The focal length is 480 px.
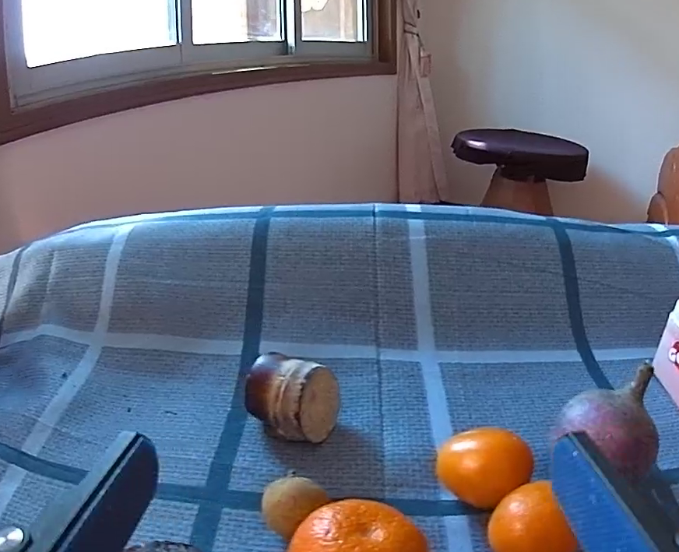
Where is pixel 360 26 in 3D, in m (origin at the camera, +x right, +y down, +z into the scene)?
(0.089, -1.162, 1.995)

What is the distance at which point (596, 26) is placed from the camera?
72.36 inches

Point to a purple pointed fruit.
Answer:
(609,436)

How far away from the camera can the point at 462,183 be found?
2475mm

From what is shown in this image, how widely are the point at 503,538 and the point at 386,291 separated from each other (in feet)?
0.583

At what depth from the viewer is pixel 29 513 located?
164mm

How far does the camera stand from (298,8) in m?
1.582

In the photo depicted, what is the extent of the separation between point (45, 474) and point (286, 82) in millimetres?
1582

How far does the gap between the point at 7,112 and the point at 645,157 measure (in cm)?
252.3

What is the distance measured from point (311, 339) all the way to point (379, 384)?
50mm

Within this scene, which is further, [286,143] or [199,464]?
[286,143]

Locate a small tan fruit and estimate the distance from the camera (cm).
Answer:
(292,502), 16.5 cm

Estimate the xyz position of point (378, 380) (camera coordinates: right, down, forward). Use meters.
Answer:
(0.021, 0.057, 0.257)

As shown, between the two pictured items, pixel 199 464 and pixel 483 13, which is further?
pixel 483 13

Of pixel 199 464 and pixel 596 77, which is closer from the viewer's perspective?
pixel 199 464

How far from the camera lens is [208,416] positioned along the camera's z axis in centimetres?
23.5

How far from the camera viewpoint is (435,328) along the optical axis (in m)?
0.287

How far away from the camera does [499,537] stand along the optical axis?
14.6 centimetres

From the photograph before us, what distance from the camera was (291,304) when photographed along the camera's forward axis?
294 millimetres

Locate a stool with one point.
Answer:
[519,166]
